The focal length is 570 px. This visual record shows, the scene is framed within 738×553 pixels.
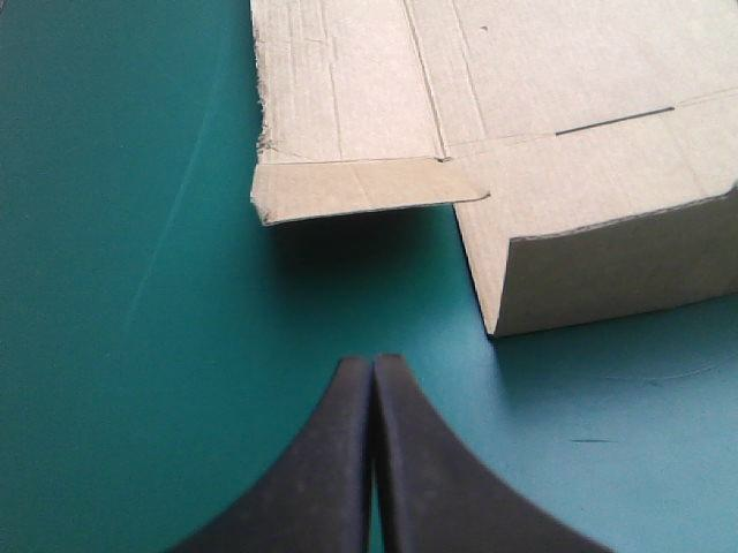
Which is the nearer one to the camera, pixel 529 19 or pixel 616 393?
pixel 616 393

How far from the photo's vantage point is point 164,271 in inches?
11.75

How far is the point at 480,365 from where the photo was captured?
0.243 m

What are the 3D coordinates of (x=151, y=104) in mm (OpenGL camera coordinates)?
(-137, 92, -367)

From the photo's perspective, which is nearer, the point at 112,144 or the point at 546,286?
the point at 546,286

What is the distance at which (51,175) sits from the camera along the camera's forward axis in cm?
34.9

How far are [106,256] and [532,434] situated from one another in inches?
9.15

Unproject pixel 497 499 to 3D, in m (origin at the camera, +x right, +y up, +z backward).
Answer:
(0.016, -0.030, -0.068)

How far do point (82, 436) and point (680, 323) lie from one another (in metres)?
0.264

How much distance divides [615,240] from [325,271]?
0.140 metres

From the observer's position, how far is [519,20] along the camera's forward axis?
344 millimetres

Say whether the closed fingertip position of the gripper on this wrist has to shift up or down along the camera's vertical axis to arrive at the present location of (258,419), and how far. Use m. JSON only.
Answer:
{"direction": "down", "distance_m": 0.043}

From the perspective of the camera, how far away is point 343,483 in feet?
0.239

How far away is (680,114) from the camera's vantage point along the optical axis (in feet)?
0.946

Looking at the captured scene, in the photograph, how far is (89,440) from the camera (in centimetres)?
25.8

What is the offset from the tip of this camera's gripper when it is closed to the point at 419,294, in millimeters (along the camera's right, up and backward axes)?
(23, 10, -144)

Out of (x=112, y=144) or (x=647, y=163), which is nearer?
(x=647, y=163)

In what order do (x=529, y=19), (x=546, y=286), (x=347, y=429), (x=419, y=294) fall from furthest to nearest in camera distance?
(x=529, y=19), (x=419, y=294), (x=546, y=286), (x=347, y=429)

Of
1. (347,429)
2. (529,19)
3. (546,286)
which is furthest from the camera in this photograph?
(529,19)

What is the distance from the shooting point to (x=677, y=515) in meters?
0.203

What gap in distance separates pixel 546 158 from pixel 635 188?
0.044 m

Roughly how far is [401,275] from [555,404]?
0.087m

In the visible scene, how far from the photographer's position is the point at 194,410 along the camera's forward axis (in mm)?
256

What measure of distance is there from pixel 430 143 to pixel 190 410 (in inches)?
7.05

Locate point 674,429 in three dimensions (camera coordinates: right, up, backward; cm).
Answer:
(11.6, -6.8, -21.8)

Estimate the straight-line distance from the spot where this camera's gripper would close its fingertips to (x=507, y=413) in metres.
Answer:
0.129

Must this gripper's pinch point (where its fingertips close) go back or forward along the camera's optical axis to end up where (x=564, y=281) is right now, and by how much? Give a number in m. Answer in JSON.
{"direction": "forward", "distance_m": 0.085}
